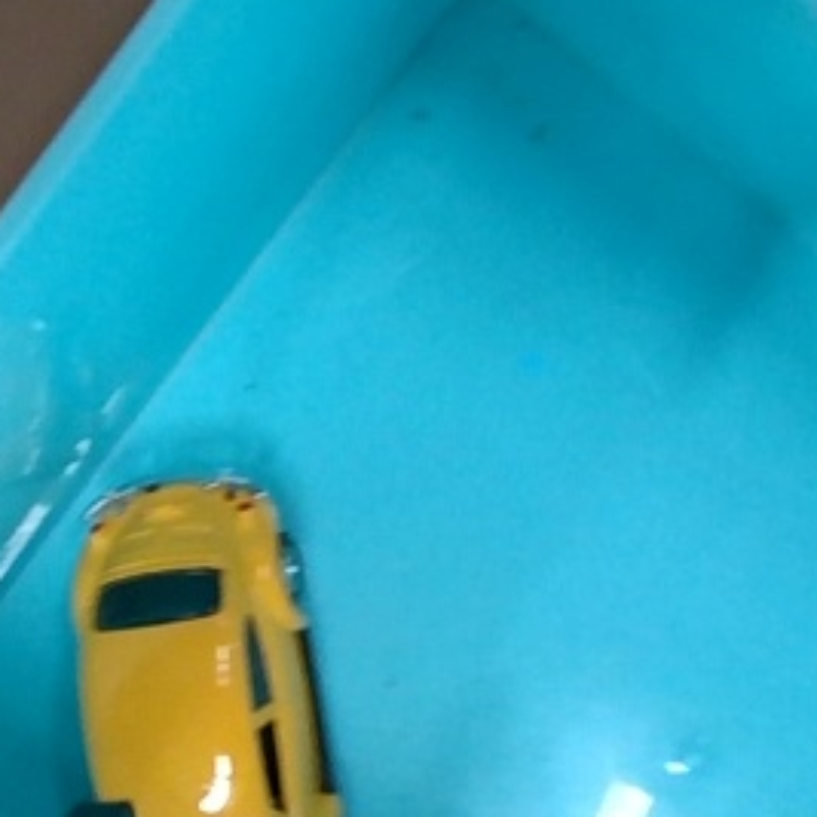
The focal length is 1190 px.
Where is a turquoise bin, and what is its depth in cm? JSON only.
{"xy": [754, 460], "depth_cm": 27.4}
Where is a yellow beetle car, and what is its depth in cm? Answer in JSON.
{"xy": [194, 677], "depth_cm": 23.8}
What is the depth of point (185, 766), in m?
0.24
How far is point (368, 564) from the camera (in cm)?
27.4
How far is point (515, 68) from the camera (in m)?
0.27
